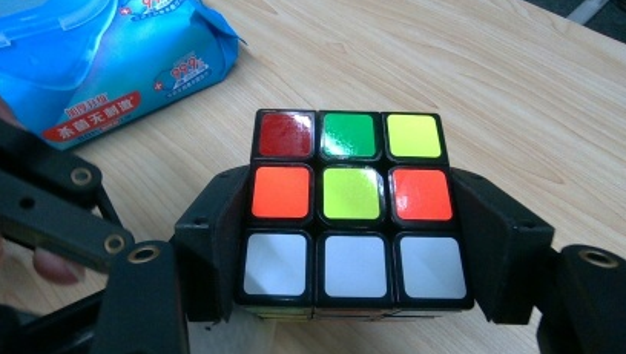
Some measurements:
- How far is the scrambled colour cube at <349, 138> from me, looking through this camera? A rough figure will do.
- 3 in
- what is distance of the surface at <399, 305> to the camera
A rough figure will do.
- 3 in
- Give me the depth of the surface at <396, 166>. A rough figure will do.
- 3 in
- Pick the farther one: the pack at <103, 55> or the surface at <479, 345>.
- The pack at <103, 55>
- Tell me the distance from the viewpoint to the surface at <28, 193>. A rough figure will do.
- 3 in
- Camera-to-surface at <591, 97> range? A rough figure will do.
- 10 in
- what depth is the surface at <235, 129> at
A rough figure will do.
- 9 in
